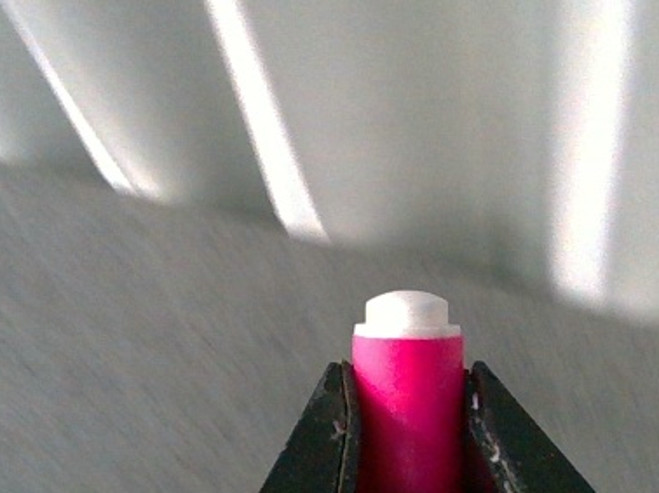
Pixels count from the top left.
The depth of the point at [244, 316] is 45.8 cm.
The distance separating the point at [339, 189] and the point at [433, 385] is roughly 32.4 cm.
Between the point at [426, 298] and the point at [405, 389], the distance is 1.3 cm.
A string stretched from the point at [421, 274] to the point at [244, 316] would measure 11.8 cm.
Looking at the point at [176, 265] and the point at [426, 298], the one further back is the point at [176, 265].
The photo places the point at [433, 385] at a depth of 9.0 cm.
